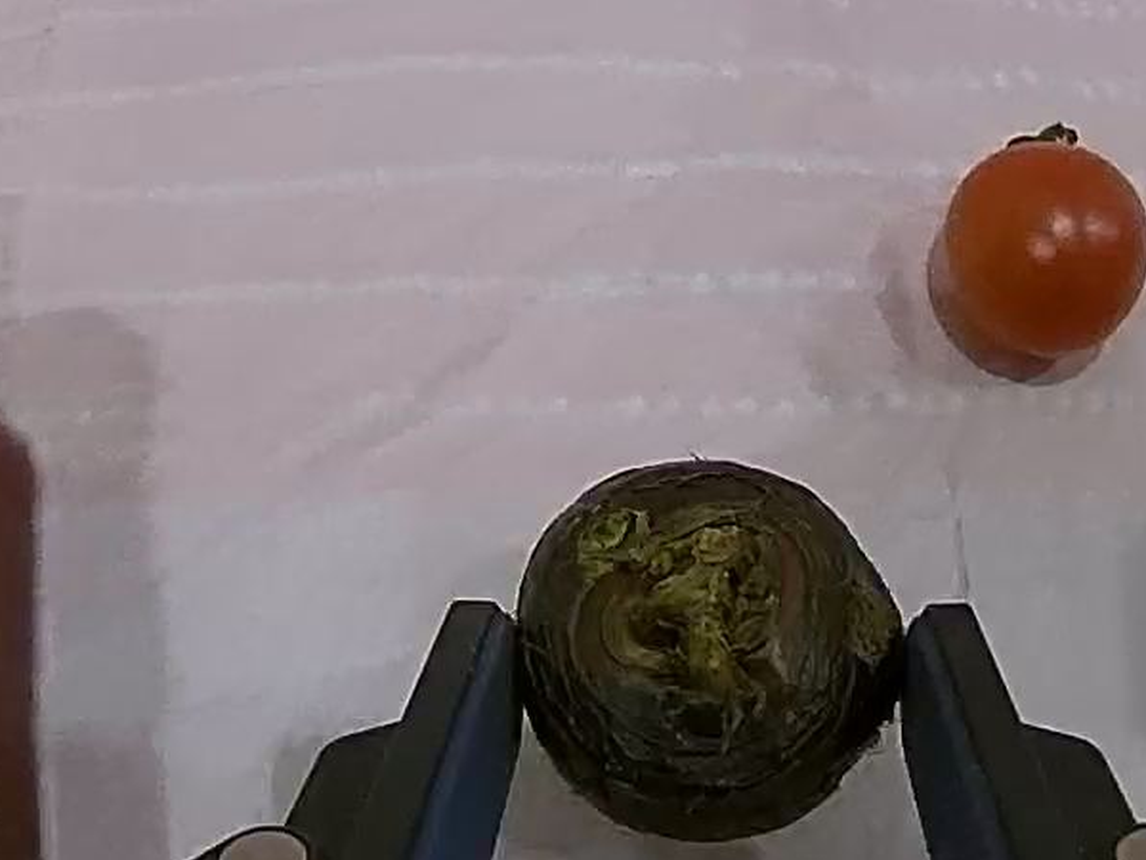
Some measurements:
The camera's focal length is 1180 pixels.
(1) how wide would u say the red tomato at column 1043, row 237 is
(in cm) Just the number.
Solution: 3.5
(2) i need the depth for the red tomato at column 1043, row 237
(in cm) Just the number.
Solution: 16.2
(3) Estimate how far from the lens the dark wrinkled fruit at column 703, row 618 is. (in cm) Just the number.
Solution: 10.8
